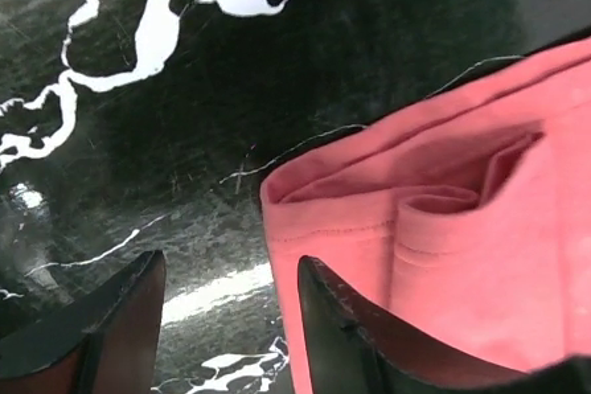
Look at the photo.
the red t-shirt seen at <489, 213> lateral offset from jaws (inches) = right: 3.1
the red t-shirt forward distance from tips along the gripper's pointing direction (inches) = 0.7
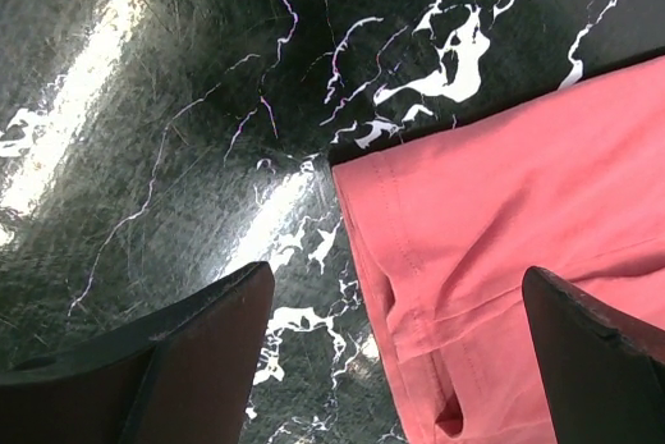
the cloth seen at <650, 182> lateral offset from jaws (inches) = right: 5.3
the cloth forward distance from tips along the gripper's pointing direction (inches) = 4.1
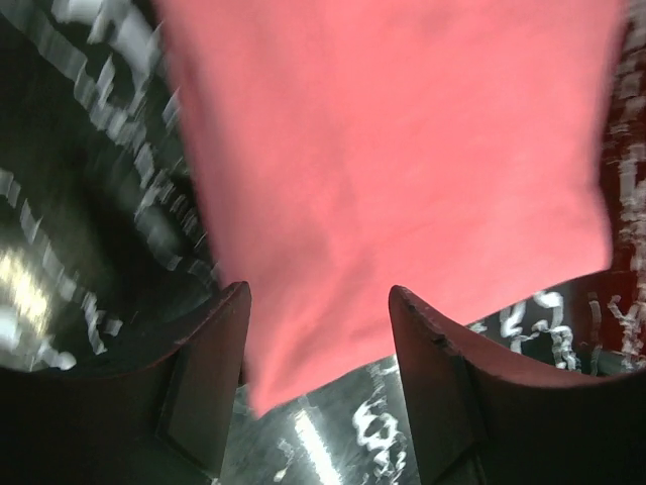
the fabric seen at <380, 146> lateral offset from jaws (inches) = right: 1.1
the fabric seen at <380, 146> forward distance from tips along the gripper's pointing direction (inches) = 2.9
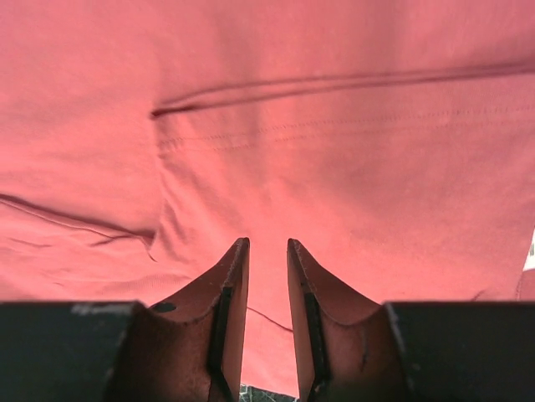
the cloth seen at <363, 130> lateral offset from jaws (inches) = right: 1.9
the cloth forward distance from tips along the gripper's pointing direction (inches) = 2.0
